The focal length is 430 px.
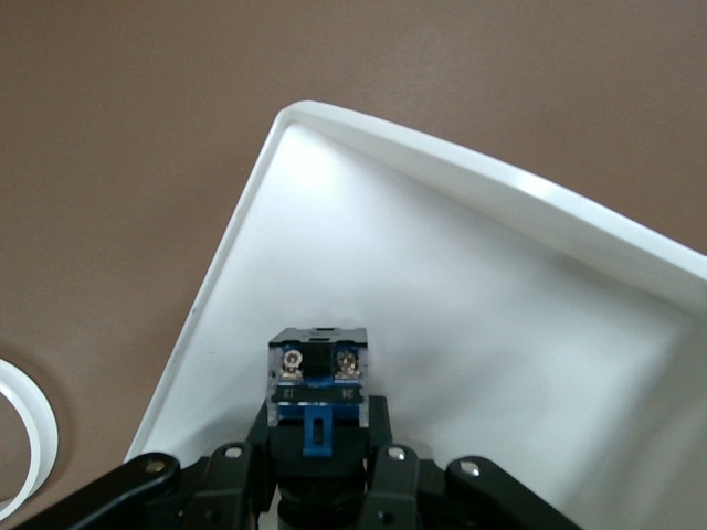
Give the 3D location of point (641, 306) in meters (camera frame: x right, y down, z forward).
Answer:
(0.106, 0.015, 0.157)

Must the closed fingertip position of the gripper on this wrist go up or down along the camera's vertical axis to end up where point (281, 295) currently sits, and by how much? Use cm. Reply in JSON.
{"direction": "up", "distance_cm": 4.9}

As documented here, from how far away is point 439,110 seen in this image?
14.11 inches

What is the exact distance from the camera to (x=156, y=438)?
164 millimetres

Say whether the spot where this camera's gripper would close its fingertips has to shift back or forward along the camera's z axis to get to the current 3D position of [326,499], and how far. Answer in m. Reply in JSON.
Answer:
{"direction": "back", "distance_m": 0.040}

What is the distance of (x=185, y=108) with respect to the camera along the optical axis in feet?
1.191

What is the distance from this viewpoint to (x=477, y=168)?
0.104 meters

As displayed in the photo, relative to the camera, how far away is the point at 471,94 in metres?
0.356

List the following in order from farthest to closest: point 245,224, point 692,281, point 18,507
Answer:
1. point 18,507
2. point 245,224
3. point 692,281

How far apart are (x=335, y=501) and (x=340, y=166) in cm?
11.0

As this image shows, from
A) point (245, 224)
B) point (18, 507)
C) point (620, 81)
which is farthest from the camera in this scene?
point (18, 507)

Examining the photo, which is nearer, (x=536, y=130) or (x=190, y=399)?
(x=190, y=399)

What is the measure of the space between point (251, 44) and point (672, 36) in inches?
13.67

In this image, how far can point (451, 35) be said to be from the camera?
352 mm

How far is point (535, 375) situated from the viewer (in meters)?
0.163

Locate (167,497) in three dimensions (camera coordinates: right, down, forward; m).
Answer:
(-0.047, 0.057, 0.105)

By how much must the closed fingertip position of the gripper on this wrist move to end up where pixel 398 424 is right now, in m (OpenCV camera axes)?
(0.027, 0.001, 0.001)

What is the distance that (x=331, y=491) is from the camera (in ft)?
0.407

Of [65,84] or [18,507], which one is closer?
[65,84]

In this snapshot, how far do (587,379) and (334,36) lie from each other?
1.055 ft

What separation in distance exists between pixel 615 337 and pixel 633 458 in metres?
0.048

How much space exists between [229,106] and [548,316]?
31.2cm

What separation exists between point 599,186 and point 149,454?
0.380 metres

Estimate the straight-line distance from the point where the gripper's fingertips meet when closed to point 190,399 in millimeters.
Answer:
54

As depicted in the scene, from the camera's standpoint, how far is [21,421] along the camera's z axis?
0.392 m

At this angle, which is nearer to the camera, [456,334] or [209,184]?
[456,334]

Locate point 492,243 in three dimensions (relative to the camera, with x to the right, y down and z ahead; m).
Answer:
(0.050, -0.009, 0.157)
